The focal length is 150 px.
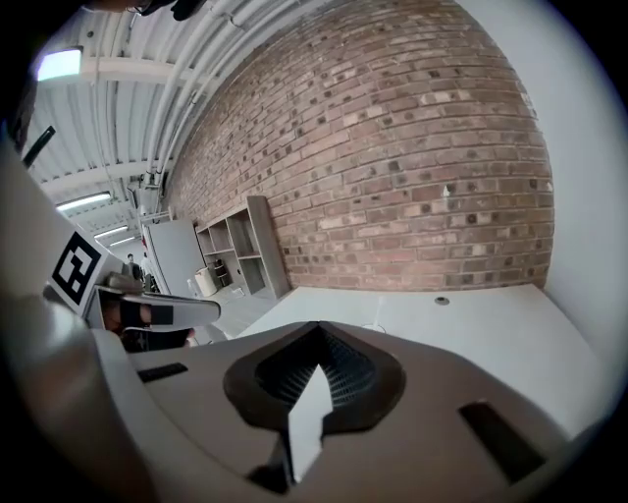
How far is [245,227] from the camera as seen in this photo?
2.998 feet

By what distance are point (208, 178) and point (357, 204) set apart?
51.39 inches

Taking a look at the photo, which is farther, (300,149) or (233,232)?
(233,232)

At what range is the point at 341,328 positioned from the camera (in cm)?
9.5

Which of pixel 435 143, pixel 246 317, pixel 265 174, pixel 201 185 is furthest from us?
pixel 201 185

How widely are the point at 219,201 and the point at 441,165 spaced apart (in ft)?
4.598

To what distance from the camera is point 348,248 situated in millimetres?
644

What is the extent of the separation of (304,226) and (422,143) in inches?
23.49

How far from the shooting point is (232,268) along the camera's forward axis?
118.7 centimetres

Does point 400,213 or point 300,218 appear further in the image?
point 300,218

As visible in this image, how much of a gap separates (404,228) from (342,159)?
1.180 feet

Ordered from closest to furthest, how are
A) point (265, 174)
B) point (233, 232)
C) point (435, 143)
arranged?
point (435, 143)
point (265, 174)
point (233, 232)

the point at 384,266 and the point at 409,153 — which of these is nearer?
the point at 409,153

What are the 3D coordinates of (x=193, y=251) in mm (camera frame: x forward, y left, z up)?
(1352, 1356, 12)

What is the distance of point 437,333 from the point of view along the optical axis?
343mm

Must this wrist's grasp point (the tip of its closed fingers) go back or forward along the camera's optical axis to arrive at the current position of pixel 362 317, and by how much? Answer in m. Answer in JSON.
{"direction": "forward", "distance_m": 0.406}

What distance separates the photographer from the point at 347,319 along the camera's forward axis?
52.4cm

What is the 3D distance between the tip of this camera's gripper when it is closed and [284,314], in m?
0.598

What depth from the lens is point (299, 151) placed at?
0.608 meters

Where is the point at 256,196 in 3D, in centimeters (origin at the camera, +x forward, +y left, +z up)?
(73.3, 32.6, 29.3)

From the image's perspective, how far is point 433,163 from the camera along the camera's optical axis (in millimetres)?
387

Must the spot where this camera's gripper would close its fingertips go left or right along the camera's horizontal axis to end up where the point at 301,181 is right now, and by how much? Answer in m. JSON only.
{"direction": "left", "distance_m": 0.069}

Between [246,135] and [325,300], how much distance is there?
1.052 meters

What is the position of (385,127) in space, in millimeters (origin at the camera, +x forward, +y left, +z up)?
(418, -242, 451)

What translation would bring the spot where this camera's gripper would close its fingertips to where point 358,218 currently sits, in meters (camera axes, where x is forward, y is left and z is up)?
(0.476, -0.171, 0.188)

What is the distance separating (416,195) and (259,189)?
785 millimetres

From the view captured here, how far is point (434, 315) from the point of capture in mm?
407
